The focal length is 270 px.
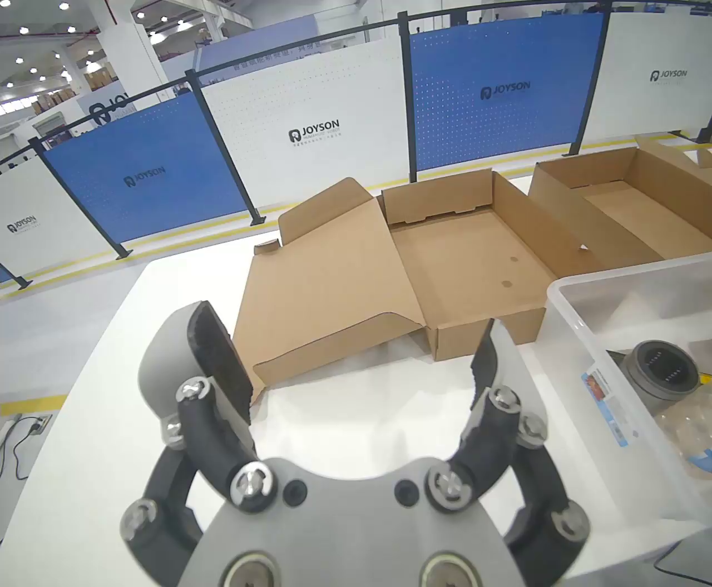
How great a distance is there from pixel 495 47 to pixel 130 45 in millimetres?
3273

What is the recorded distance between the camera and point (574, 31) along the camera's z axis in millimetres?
1598

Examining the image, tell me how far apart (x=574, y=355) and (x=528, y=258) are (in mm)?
221

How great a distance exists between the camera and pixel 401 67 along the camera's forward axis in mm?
1766

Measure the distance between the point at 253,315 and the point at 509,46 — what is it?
253.7 cm

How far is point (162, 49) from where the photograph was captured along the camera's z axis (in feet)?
7.656

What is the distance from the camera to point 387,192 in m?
0.480

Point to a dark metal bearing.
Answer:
(662, 369)

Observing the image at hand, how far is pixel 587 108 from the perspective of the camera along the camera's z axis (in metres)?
1.947

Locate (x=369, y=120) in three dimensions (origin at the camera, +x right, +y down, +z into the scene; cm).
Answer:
(14.2, -141.1, 198.8)

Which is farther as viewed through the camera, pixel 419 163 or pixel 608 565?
pixel 419 163

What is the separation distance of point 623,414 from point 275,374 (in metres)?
0.306

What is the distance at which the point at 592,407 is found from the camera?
210 mm

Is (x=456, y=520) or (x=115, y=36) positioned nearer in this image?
(x=456, y=520)

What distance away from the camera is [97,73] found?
8.593ft

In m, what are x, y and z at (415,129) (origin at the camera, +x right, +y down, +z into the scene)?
(0.510, -1.387, 2.053)

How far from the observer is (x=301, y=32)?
184.1 centimetres

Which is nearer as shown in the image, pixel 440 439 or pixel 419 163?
pixel 440 439
